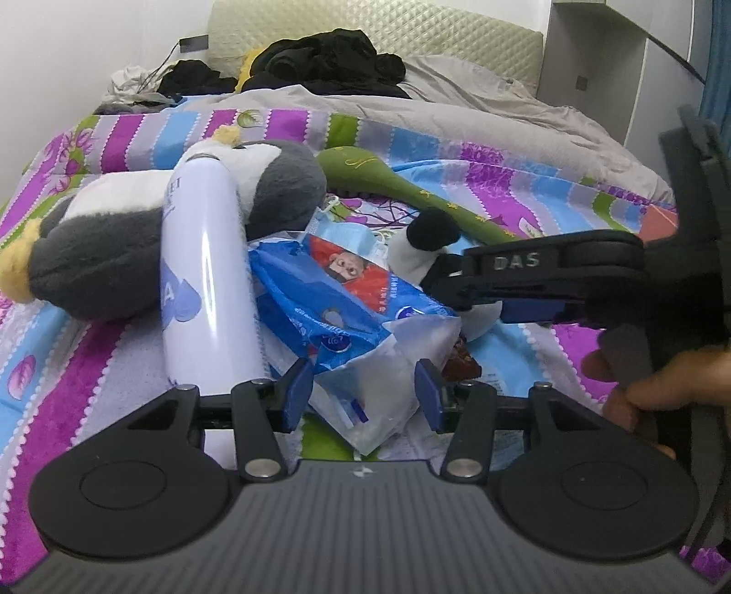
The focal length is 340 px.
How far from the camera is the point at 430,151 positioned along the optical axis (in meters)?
0.515

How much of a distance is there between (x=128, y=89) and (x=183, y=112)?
44.66 inches

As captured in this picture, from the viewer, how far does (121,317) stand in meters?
0.214

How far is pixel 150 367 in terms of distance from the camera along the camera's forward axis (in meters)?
0.205

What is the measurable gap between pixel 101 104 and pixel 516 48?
2.171 meters

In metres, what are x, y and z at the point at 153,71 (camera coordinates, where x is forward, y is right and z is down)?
(1.154, -1.007, -1.023)

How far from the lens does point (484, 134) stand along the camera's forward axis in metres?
0.523

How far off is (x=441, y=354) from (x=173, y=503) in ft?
0.501

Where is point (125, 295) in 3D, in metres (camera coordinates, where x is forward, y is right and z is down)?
(0.197, -0.167, 0.007)

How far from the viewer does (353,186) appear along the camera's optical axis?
43.0cm

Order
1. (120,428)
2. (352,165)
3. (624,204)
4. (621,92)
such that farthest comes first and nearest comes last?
(621,92), (624,204), (352,165), (120,428)

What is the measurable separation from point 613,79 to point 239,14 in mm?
2112

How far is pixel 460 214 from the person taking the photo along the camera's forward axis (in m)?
0.376

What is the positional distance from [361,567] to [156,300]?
25.0 centimetres

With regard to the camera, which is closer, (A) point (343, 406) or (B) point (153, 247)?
(A) point (343, 406)

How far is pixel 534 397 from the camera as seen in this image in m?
0.086

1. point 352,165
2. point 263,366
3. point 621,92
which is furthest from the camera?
point 621,92

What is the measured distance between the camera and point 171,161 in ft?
1.531

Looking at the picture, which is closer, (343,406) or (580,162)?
(343,406)

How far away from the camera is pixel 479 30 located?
1364 millimetres

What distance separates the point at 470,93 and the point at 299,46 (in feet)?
1.699

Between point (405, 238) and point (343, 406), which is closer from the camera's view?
point (343, 406)

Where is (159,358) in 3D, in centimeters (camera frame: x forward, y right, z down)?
(21.2, -14.9, 5.2)
